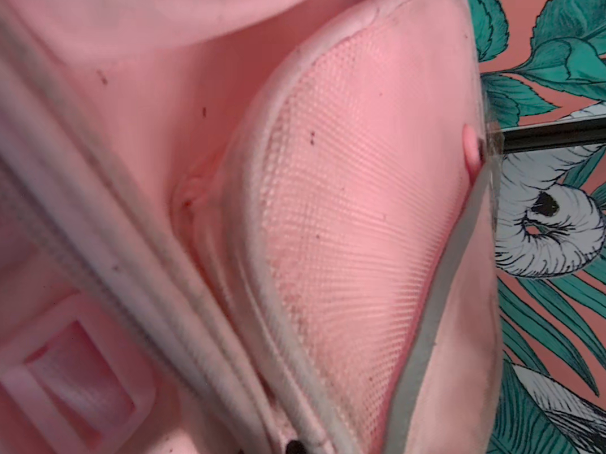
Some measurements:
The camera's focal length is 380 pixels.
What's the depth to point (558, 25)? Roughly 507 mm
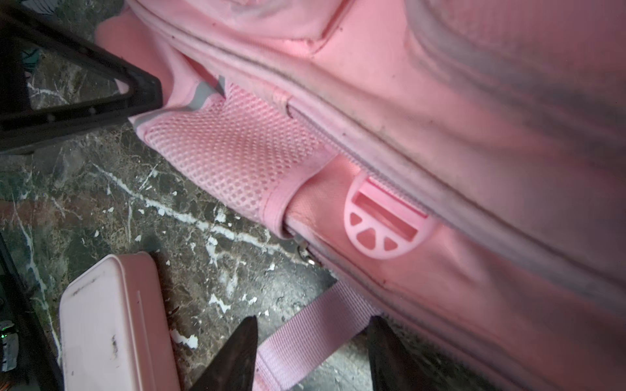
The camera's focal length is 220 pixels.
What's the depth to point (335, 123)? Roughly 84 mm
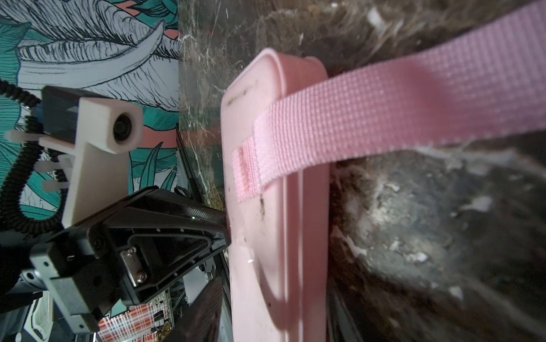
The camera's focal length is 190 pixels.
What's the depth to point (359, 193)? Roughly 85 mm
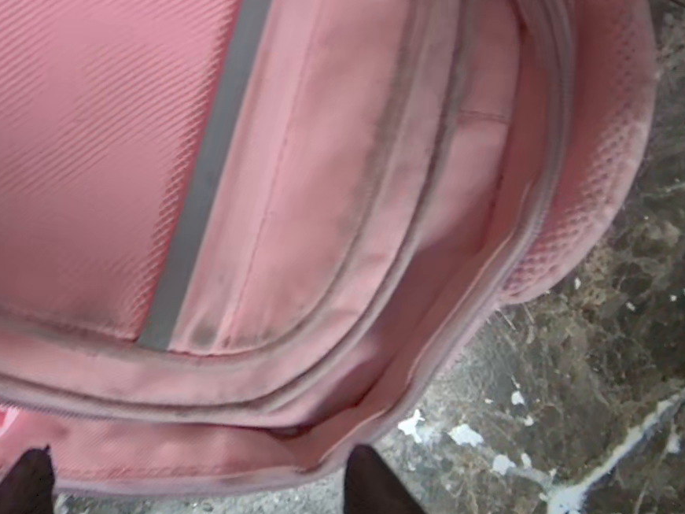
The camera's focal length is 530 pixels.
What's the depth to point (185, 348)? Roughly 158 mm
